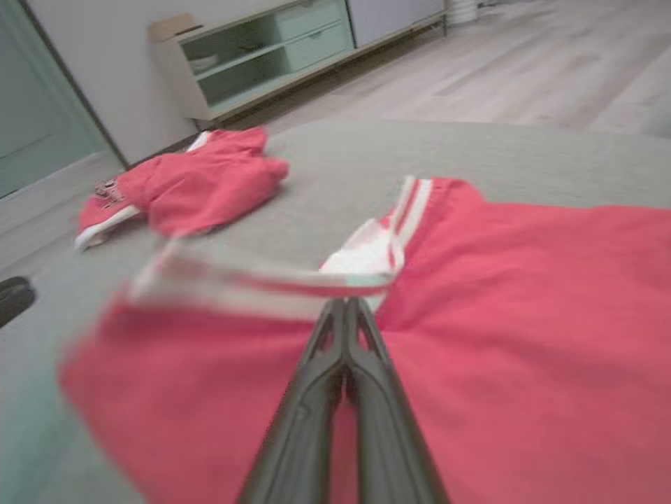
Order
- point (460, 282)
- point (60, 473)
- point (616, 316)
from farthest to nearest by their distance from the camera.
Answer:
point (60, 473), point (460, 282), point (616, 316)

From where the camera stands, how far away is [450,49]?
2.245m

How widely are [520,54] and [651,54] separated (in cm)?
58.1

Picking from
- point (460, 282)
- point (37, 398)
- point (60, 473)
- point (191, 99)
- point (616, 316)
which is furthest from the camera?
point (191, 99)

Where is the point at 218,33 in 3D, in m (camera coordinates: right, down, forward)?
(-0.580, -1.077, 1.786)

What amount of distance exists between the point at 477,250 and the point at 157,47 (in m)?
2.077

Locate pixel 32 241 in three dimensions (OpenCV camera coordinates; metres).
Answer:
(-1.419, -0.052, 1.609)

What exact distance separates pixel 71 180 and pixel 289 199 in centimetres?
270.3

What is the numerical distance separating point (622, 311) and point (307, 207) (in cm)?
20.8

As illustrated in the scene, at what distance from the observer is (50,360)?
234 mm

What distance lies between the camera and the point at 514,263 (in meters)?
0.128

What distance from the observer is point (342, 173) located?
305 mm

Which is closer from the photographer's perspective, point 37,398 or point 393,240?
point 393,240

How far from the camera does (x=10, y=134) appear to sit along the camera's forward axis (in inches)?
93.22

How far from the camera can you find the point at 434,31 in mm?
2855

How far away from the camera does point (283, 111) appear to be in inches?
82.55

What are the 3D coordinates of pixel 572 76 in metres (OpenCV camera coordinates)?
(0.943, -0.697, 1.381)

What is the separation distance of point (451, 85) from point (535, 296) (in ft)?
5.921

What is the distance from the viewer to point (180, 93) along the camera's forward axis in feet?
6.083

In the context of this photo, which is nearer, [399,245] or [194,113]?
[399,245]

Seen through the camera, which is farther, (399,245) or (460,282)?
(399,245)

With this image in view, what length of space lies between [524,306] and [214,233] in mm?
238

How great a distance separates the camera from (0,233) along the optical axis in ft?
6.103
